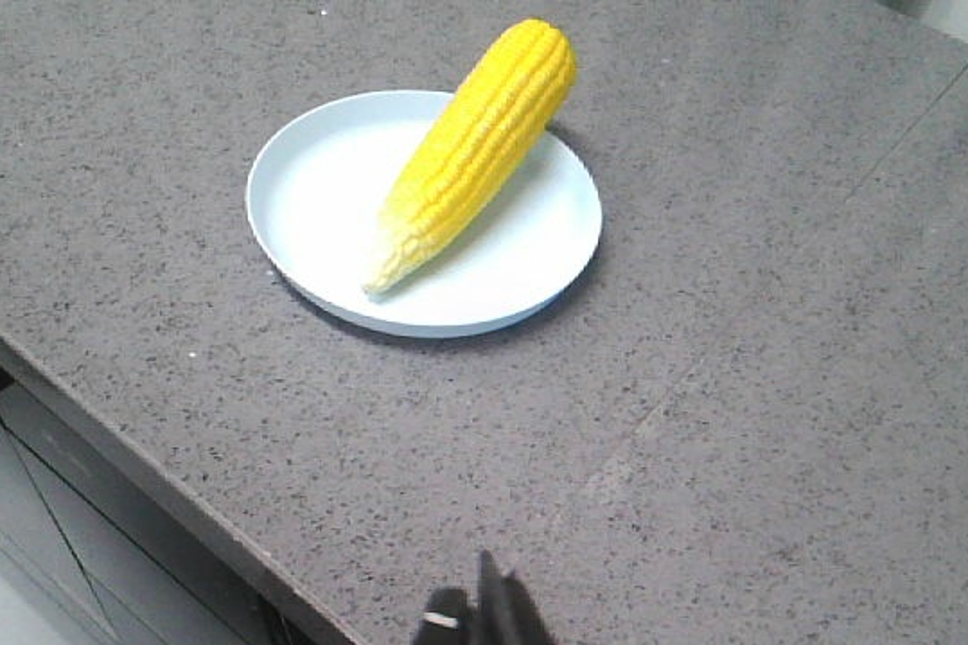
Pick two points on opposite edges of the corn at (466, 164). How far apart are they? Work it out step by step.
Actual size ≈ 4.6 cm
Edges: (425, 135), (500, 188)
Size in the image = √((500 − 425)² + (188 − 135)²) = 92 px
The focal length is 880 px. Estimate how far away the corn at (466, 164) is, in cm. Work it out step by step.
Depth = focal length × actual size ÷ size in the image = 880 × 4.6 ÷ 92 = 44.0 cm
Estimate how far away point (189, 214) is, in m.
0.467
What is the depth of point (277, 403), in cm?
39.9
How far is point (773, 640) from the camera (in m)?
0.352
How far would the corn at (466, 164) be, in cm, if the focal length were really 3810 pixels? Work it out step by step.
Depth = focal length × actual size ÷ size in the image = 3810 × 4.6 ÷ 92 = 190.5 cm
